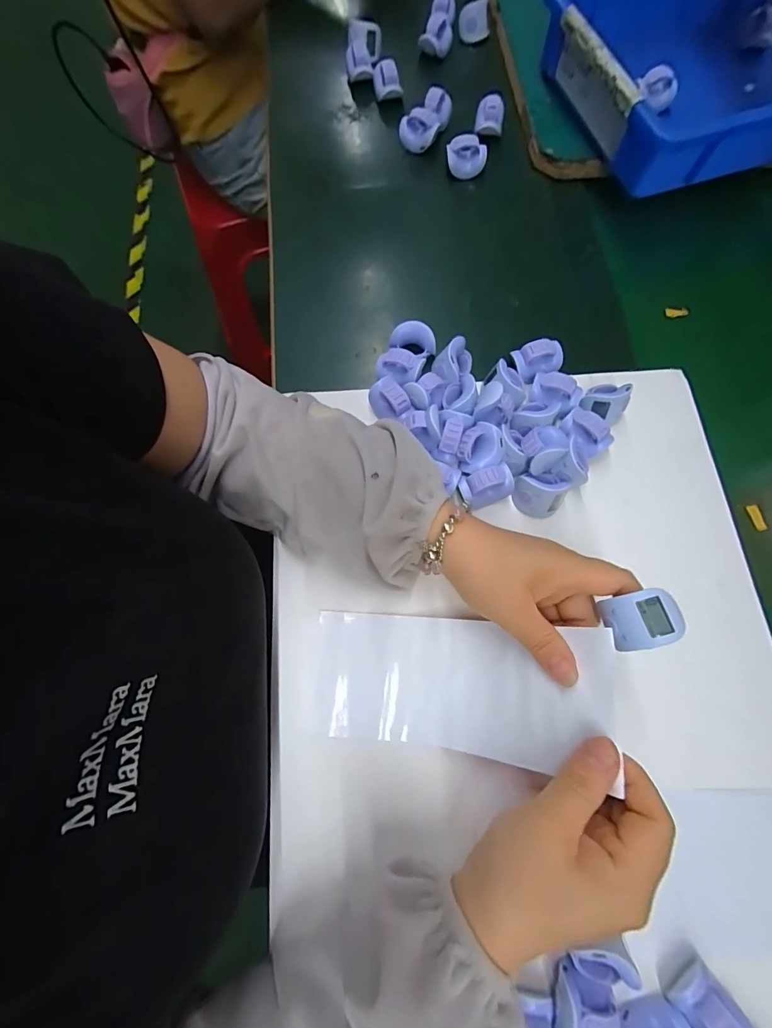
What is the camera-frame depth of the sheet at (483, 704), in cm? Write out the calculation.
Opposite edges: (315, 684), (614, 704)
True span parallel to the image plane ≈ 21.1 cm
Span in pixels = √((614 - 315)² + (704 - 684)²) = 300 px
Focal length ≈ 400 px
Depth = focal length · true span / span in pixels = 400 · 21.1 / 300 = 28.1 cm
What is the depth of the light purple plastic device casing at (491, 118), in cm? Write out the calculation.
Opposite edges: (492, 92), (487, 136)
True span parallel to the image plane ≈ 4.7 cm
Span in pixels = √((492 - 487)² + (136 - 92)²) = 44 px
Depth = focal length · true span / span in pixels = 400 · 4.7 / 44 = 42.7 cm
